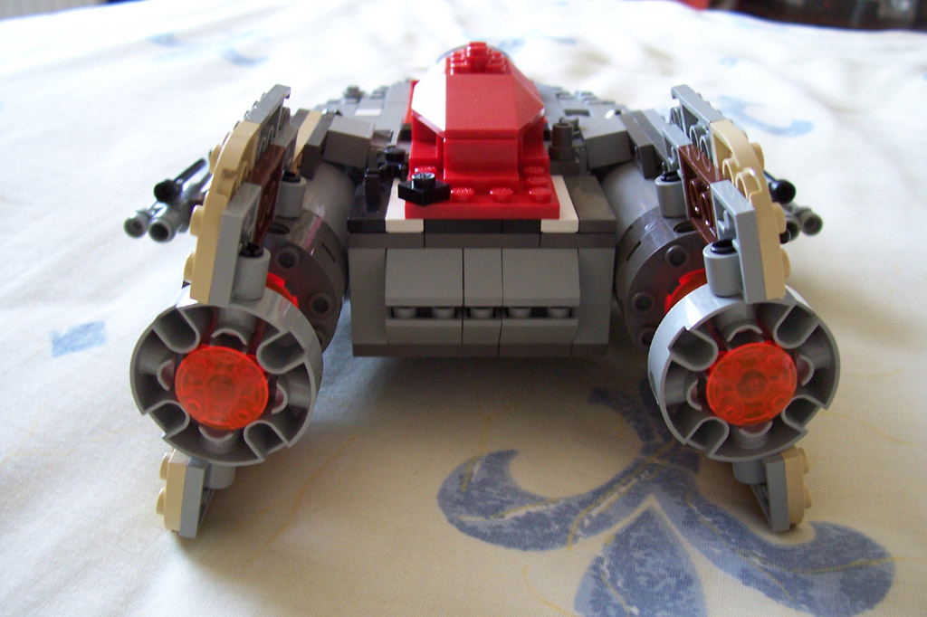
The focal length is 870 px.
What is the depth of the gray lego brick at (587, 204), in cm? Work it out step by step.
Edge pixels: (583, 175), (599, 233)
Real span ≈ 1.4 cm
Span in pixels = sqrt((599 - 583)^2 + (233 - 175)^2) = 60 px
Distance from the camera = focal length * real span / span in pixels = 870 * 1.4 / 60 = 20.3 cm
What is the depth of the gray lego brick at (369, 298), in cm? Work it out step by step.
Edge pixels: (366, 248), (367, 348)
Real span ≈ 2.2 cm
Span in pixels = sqrt((367 - 366)^2 + (348 - 248)^2) = 100 px
Distance from the camera = focal length * real span / span in pixels = 870 * 2.2 / 100 = 19.1 cm
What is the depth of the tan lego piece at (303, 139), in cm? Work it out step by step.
Edge pixels: (312, 110), (296, 172)
Real span ≈ 1.6 cm
Span in pixels = sqrt((312 - 296)^2 + (172 - 110)^2) = 64 px
Distance from the camera = focal length * real span / span in pixels = 870 * 1.6 / 64 = 21.8 cm
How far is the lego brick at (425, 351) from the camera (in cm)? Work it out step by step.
Edge pixels: (352, 351), (497, 351)
Real span ≈ 3.3 cm
Span in pixels = 497 - 352 = 145 px
Distance from the camera = focal length * real span / span in pixels = 870 * 3.3 / 145 = 19.8 cm
